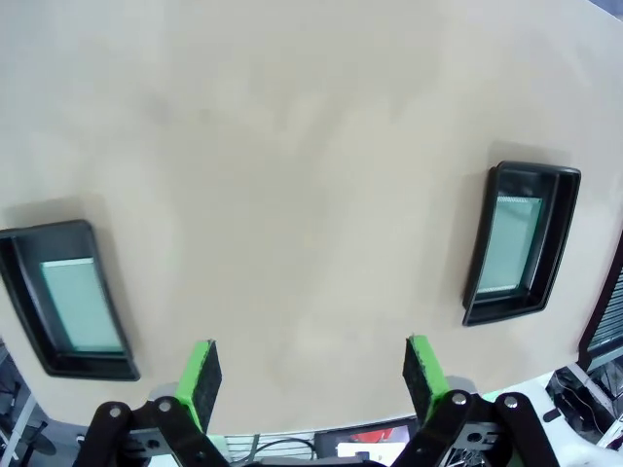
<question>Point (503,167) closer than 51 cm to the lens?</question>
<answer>Yes.</answer>
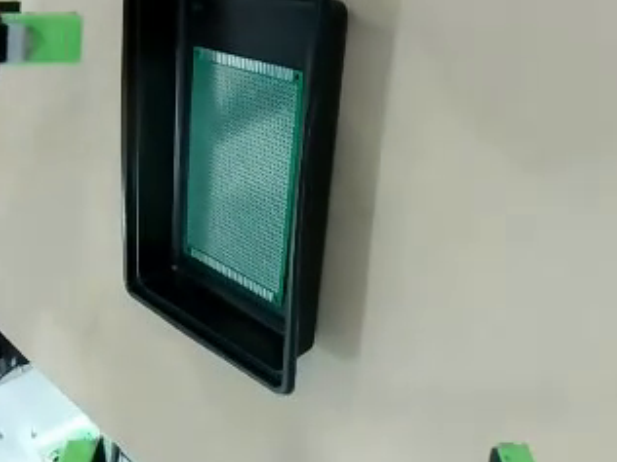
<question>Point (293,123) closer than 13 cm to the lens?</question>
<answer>No.</answer>
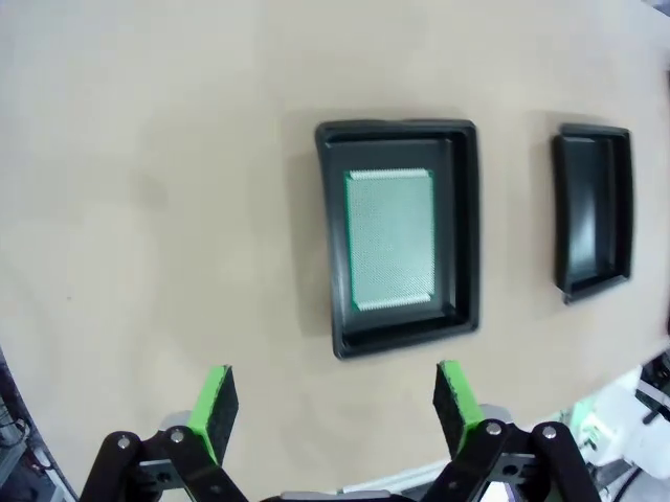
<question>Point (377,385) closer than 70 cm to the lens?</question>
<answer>Yes.</answer>
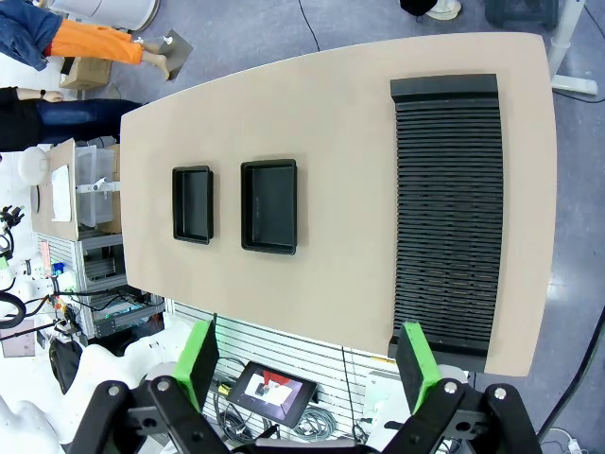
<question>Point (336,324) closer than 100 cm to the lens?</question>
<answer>Yes.</answer>
